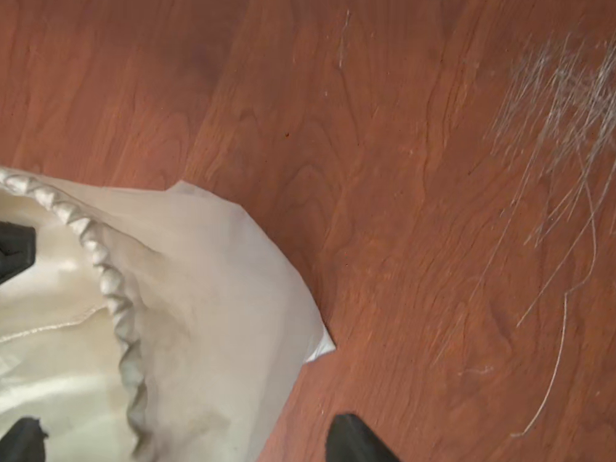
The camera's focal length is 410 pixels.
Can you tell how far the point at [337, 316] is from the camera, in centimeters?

around 39.3 cm

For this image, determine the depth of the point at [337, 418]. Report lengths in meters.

around 0.104 m

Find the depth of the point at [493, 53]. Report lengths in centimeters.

around 41.8 cm

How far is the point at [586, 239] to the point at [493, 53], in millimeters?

around 162 mm

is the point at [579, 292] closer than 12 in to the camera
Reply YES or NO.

NO

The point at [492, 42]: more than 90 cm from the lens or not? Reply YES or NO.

NO

